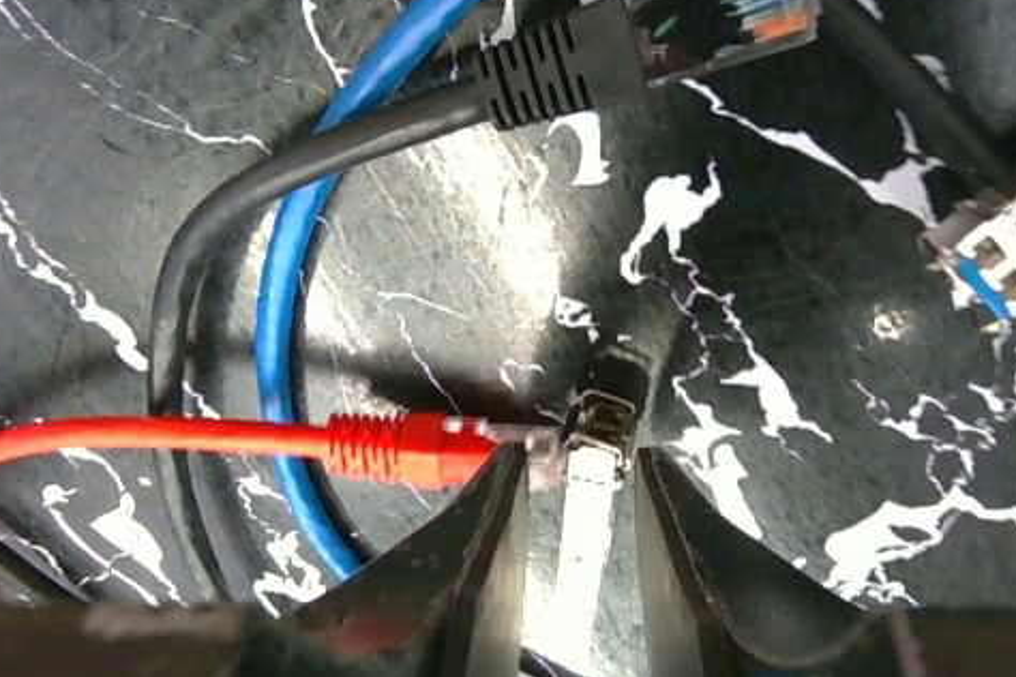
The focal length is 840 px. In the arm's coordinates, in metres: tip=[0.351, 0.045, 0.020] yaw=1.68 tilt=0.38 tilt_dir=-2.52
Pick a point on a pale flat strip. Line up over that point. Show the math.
Pale flat strip: pixel (590, 528)
Where the gripper would land: (581, 463)
Gap right in the image ≈ -0.001 m
Gap up in the image ≈ -0.024 m
Image right, in the arm's axes = (cos(yaw), sin(yaw)) = (cos(1.68), sin(1.68)) = (-0.109, 0.994)
Image up, in the arm's axes = (-sin(yaw), cos(yaw)) = (-0.994, -0.109)
Move = gap right × image right + gap up × image up = -0.001 × (-0.109, 0.994) + (-0.024) × (-0.994, -0.109) = (0.024, 0.002) m
New position = tip + move = (0.351, 0.045) + (0.024, 0.002) = (0.375, 0.047) m
Length of the move = √(0.024² + 0.002²) = 0.024 m
Lined up already (within 0.02 m)? 0.024 ≥ 0.02, so no
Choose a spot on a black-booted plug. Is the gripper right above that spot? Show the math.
Black-booted plug: pixel (635, 35)
Where the gripper would land: (581, 463)
Gap right in the image ≈ 0.009 m
Gap up in the image ≈ 0.073 m
Image right, in the arm's axes = (cos(yaw), sin(yaw)) = (cos(1.68), sin(1.68)) = (-0.109, 0.994)
Image up, in the arm's axes = (-sin(yaw), cos(yaw)) = (-0.994, -0.109)
Move = gap right × image right + gap up × image up = 0.009 × (-0.109, 0.994) + 0.073 × (-0.994, -0.109) = (-0.074, 0.001) m
New position = tip + move = (0.351, 0.045) + (-0.074, 0.001) = (0.277, 0.046) m
Length of the move = √((-0.074)² + 0.001²) = 0.074 m
Lined up (within 0.02 m)? 0.074 ≥ 0.02, so no
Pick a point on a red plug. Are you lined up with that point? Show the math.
Red plug: pixel (453, 448)
Where the gripper would land: (581, 463)
Gap right in the image ≈ -0.024 m
Gap up in the image ≈ 0.000 m
Image right, in the arm's axes = (cos(yaw), sin(yaw)) = (cos(1.68), sin(1.68)) = (-0.109, 0.994)
Image up, in the arm's axes = (-sin(yaw), cos(yaw)) = (-0.994, -0.109)
Move = gap right × image right + gap up × image up = -0.024 × (-0.109, 0.994) + 0.000 × (-0.994, -0.109) = (0.003, -0.024) m
New position = tip + move = (0.351, 0.045) + (0.003, -0.024) = (0.354, 0.021) m
Length of the move = √(0.003² + (-0.024)²) = 0.024 m
Lined up (within 0.02 m)? 0.024 ≥ 0.02, so no
